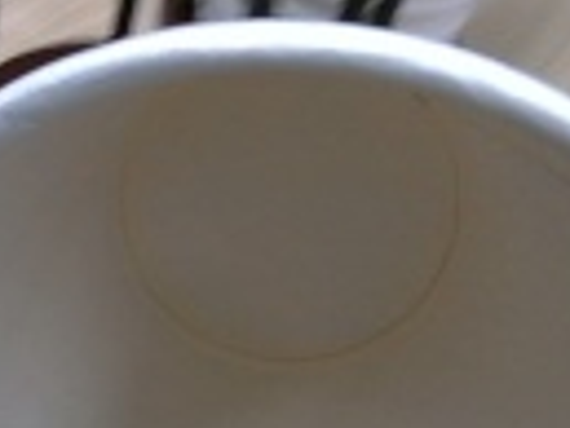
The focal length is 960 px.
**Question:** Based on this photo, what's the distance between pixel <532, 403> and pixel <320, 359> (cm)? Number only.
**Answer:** 3.6

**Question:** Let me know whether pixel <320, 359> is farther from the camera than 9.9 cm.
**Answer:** Yes.

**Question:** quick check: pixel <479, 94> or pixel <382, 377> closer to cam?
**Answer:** pixel <479, 94>

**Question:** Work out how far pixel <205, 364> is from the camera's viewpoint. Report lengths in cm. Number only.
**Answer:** 12.5

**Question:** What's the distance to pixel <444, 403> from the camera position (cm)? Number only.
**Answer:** 11.2

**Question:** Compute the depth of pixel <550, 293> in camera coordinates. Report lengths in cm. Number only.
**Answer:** 9.7

